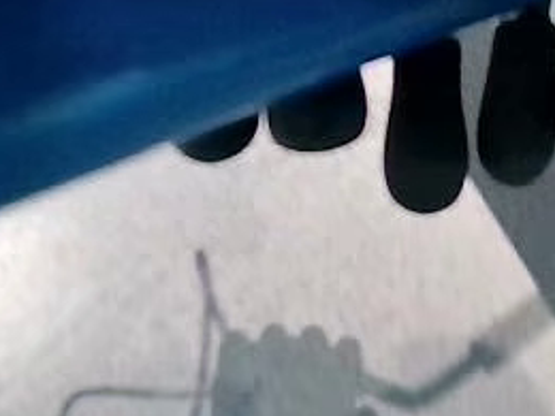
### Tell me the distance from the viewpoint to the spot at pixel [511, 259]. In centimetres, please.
41.6 centimetres

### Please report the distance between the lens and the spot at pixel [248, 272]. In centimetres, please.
38.8 centimetres

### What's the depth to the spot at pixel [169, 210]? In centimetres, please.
39.4 centimetres

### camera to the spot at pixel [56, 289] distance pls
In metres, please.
0.370 metres

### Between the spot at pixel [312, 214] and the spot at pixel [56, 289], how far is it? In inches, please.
5.6 inches

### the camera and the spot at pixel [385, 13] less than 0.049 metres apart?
no

